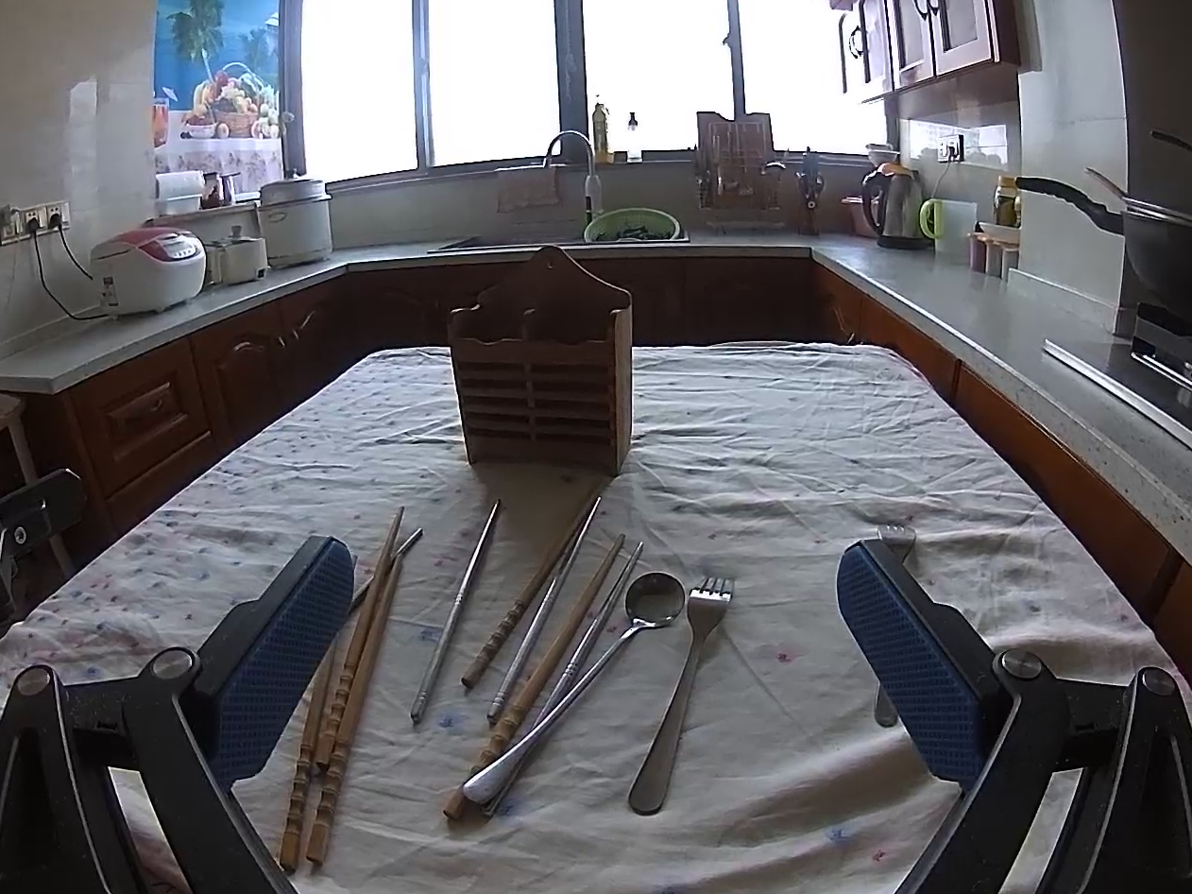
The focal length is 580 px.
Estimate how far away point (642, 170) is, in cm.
205.1
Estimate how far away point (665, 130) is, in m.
2.198
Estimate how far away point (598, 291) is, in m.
0.514
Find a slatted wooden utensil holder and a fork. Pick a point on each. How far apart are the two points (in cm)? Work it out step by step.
Slatted wooden utensil holder: pixel (547, 376), depth ≈ 48.3 cm
Fork: pixel (678, 697), depth ≈ 25.9 cm
Offset across the image ≈ 18.0 cm
Depth offset = 48.3 − 25.9 = 22.4 cm
Straight-line distance = √(offset across the image² + depth offset²) = √(18.0² + 22.4²) = 28.7 cm
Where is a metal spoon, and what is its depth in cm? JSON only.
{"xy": [580, 679], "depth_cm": 27.8}
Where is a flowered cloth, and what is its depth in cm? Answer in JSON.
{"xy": [815, 480], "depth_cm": 45.7}
